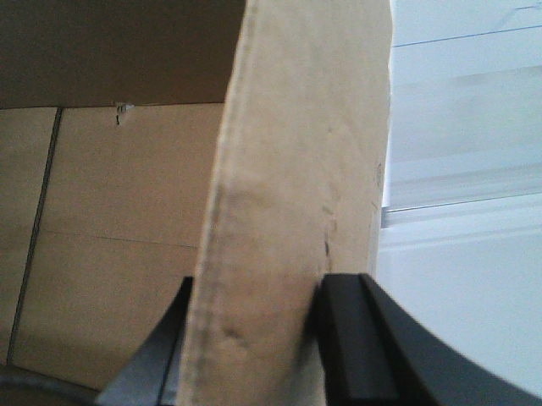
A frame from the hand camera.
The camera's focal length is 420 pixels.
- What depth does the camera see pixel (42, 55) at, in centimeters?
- 33 cm.
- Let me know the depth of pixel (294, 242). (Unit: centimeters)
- 9 cm.
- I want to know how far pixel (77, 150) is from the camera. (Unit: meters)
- 0.42 m.
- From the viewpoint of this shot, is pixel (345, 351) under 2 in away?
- No.
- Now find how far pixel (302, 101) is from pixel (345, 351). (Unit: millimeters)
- 56 mm.
